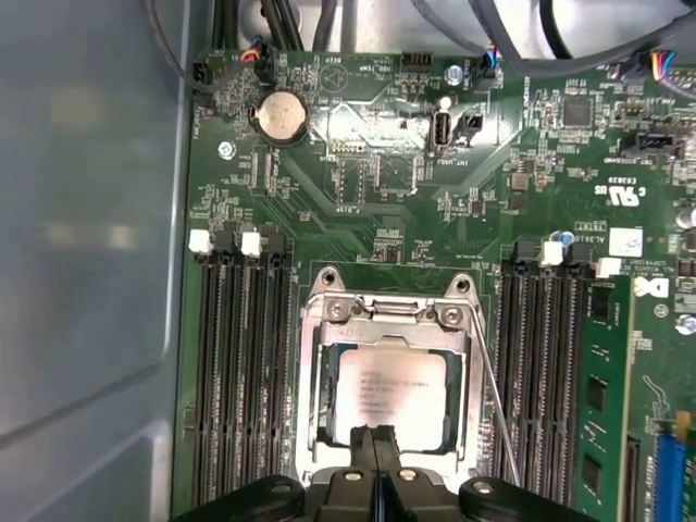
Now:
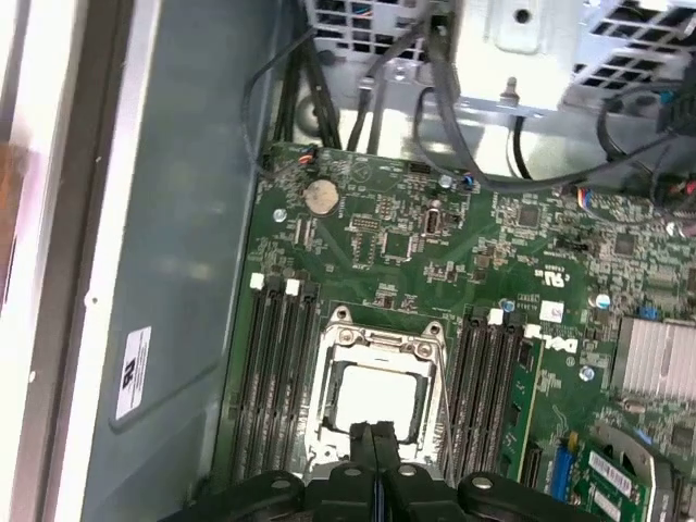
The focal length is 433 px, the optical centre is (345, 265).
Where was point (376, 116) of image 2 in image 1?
[348, 9]
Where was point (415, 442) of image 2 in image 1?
[454, 449]
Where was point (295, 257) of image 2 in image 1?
[254, 206]
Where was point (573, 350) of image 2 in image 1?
[663, 294]
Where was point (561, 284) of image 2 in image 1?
[635, 202]
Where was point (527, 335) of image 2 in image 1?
[602, 275]
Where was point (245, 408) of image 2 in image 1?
[206, 427]
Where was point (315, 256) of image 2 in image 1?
[283, 201]
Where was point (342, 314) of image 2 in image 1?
[328, 279]
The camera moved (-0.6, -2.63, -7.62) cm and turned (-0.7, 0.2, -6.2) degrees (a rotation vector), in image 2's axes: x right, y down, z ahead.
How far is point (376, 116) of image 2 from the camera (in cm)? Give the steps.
Same point in image 1: (348, 9)
Lens distortion: small
With the camera's turn undone = (348, 9) rotated by (0.7, -0.2, 6.2) degrees = (375, 4)
Disparity in y = 4 - 116 = -112 px
Pixels from centre = 4 - 265 = -261 px
Depth = (focal length * move down - pixels from centre * move ahead) / disparity = (433 * (-2.63) - (-261) * (-7.62)) / (-112) = (-1138.79 - 1988.82) / (-112) = -3127.61 / (-112) = 27.9 cm
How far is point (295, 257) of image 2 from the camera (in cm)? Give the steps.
Same point in image 1: (254, 206)
Lens distortion: small
With the camera's turn undone = (254, 206) rotated by (0.7, -0.2, 6.2) degrees = (259, 191)
Disparity in y = 191 - 257 = -66 px
Pixels from centre = 191 - 265 = -74 px
Depth = (focal length * move down - pixels from centre * move ahead) / disparity = (433 * (-2.63) - (-74) * (-7.62)) / (-66) = (-1138.79 - 563.88) / (-66) = -1702.67 / (-66) = 25.8 cm
